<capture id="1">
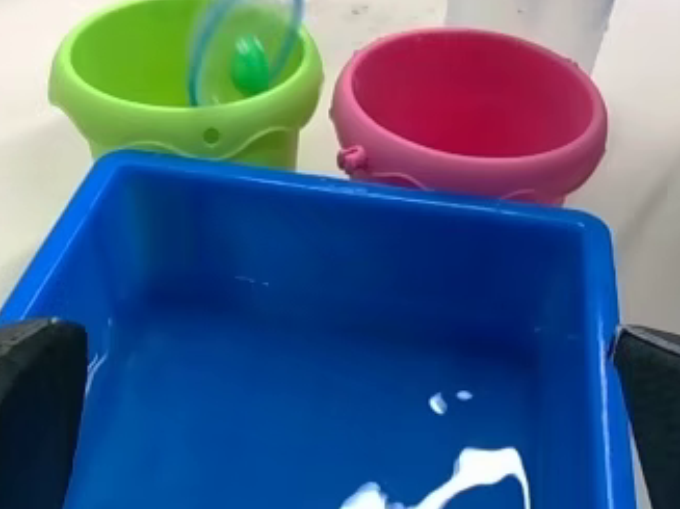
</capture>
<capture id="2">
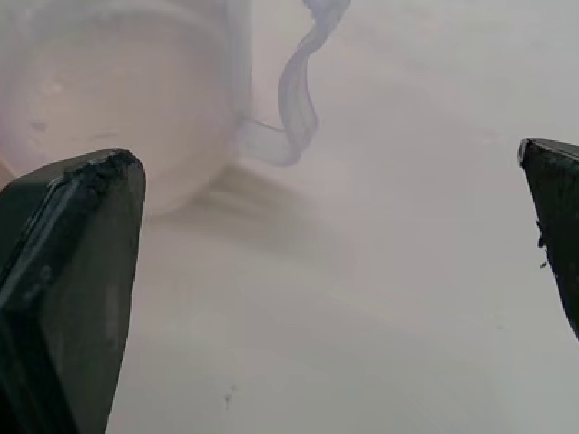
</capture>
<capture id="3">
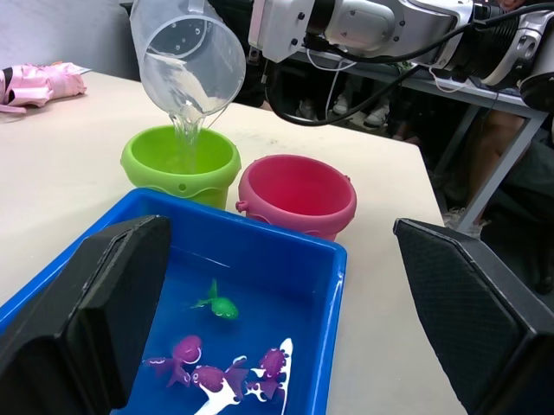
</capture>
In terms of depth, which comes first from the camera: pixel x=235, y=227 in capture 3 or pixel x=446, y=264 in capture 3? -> Pixel x=446, y=264 in capture 3
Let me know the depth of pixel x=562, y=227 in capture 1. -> 27.5 cm
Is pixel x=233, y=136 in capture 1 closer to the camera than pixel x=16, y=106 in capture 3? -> Yep
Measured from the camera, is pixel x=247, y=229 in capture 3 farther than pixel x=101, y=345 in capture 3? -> Yep
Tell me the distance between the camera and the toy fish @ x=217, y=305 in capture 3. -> 26.4 cm
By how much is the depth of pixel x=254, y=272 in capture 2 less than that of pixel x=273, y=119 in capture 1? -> 15.1 cm
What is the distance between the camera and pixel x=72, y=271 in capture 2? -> 6.6 cm
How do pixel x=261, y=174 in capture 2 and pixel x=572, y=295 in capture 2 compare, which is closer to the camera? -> Pixel x=572, y=295 in capture 2
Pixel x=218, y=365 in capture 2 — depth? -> 14.4 cm
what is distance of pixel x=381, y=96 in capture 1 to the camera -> 34.7 cm
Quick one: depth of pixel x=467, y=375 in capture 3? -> 6.6 cm
